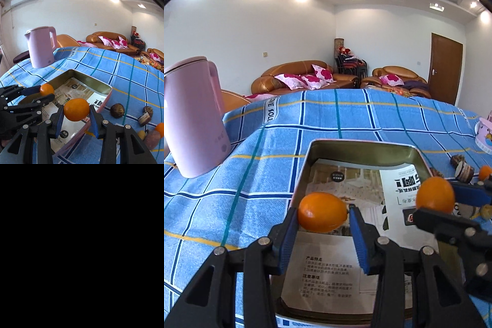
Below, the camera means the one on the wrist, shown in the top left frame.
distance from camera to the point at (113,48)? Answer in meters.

1.842 m

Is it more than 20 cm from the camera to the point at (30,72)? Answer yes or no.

yes

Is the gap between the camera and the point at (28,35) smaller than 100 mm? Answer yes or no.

no

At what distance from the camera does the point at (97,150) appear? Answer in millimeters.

105 mm

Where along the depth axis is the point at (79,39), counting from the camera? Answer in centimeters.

219.6 cm

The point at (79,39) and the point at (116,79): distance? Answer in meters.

2.346 m

